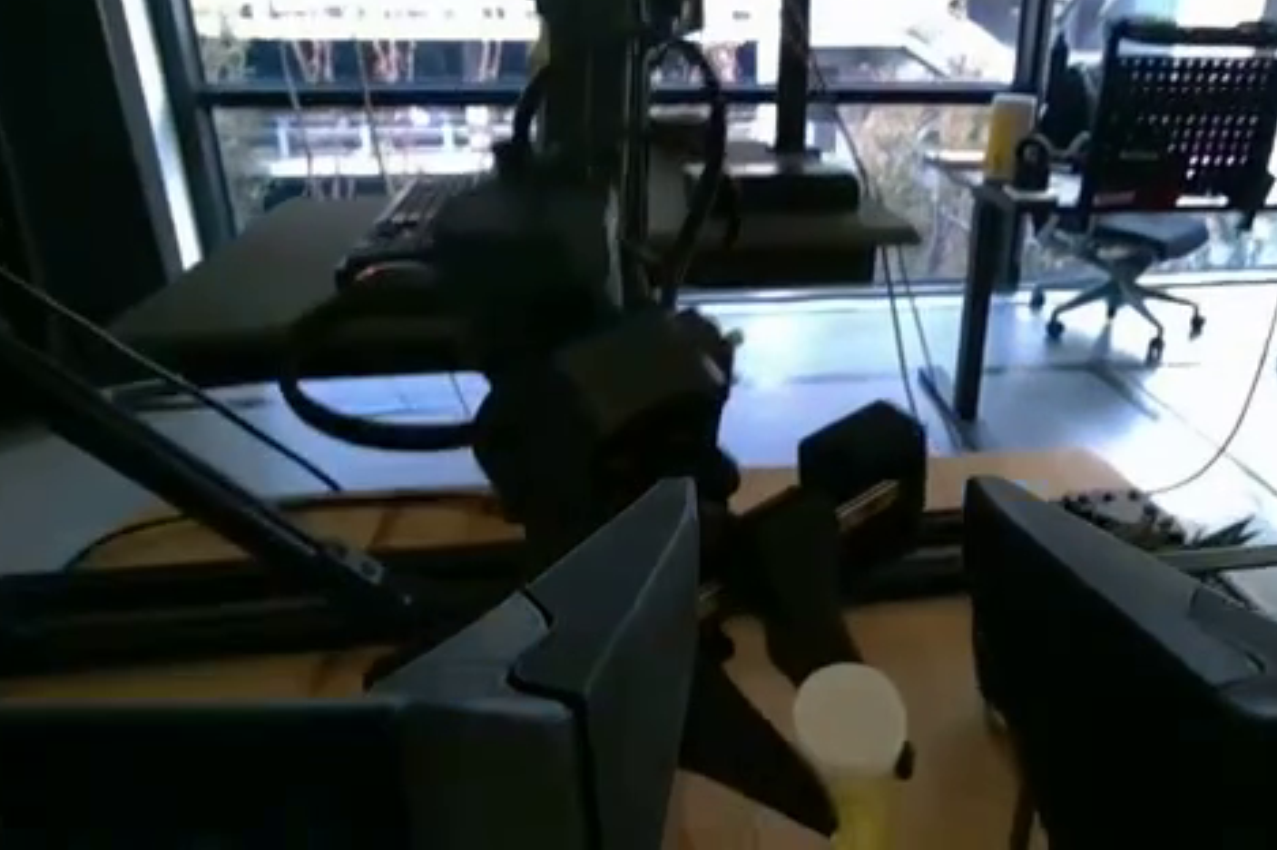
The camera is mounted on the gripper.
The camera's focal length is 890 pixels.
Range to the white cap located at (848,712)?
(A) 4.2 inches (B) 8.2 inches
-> B
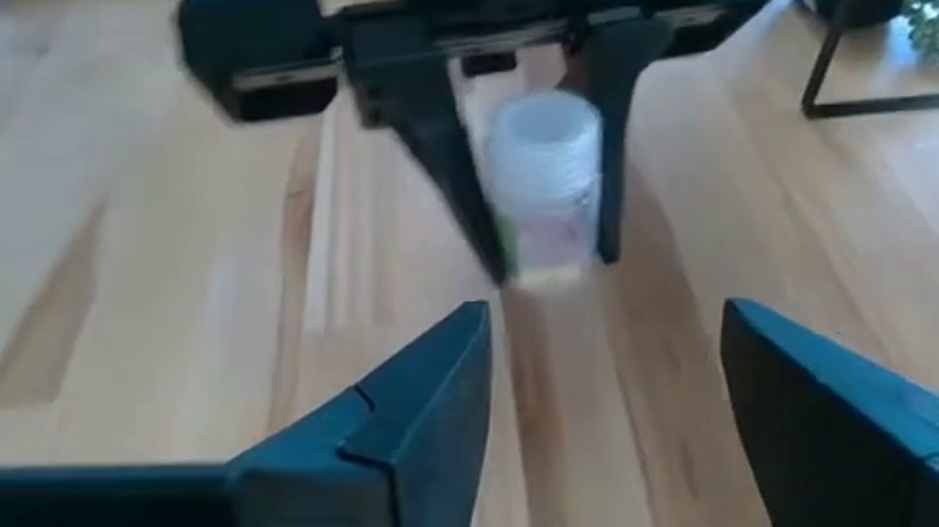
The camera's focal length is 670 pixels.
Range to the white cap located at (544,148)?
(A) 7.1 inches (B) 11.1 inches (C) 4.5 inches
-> A
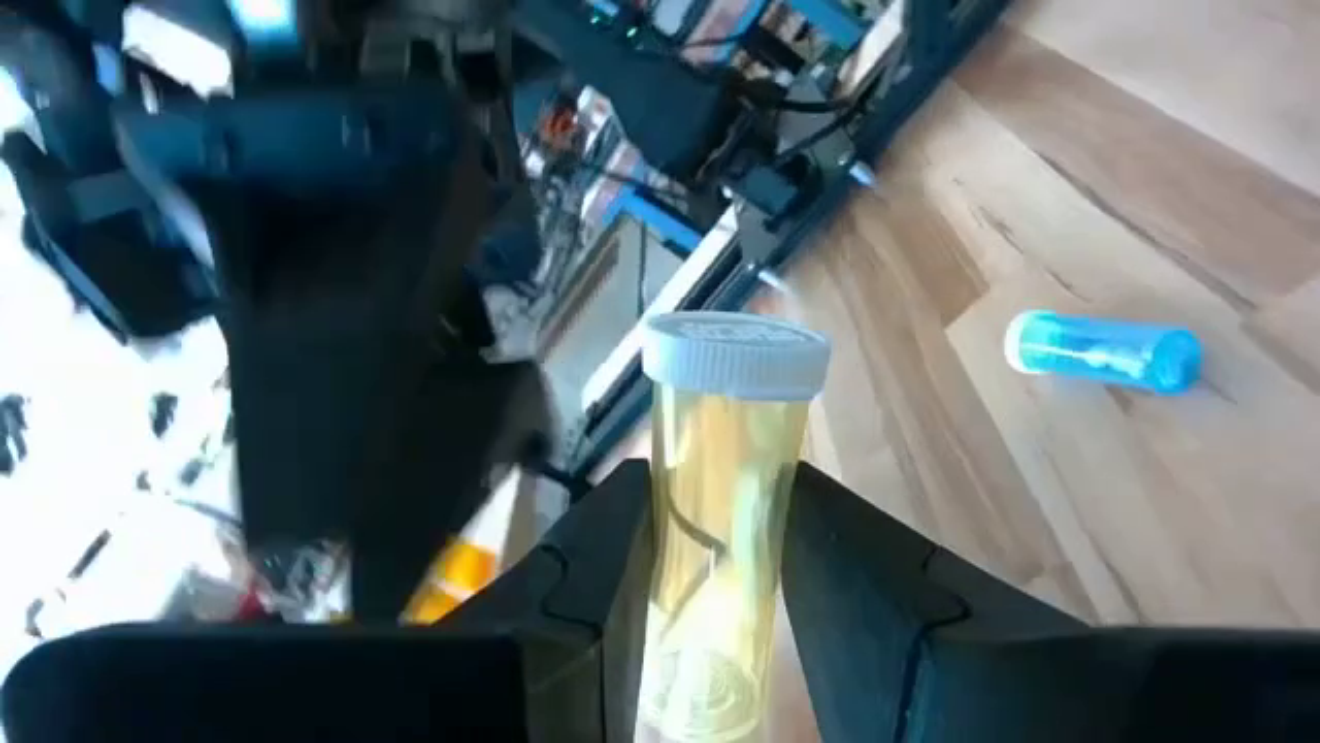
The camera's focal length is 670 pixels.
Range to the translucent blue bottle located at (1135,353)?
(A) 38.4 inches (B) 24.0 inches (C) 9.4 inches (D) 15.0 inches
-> C
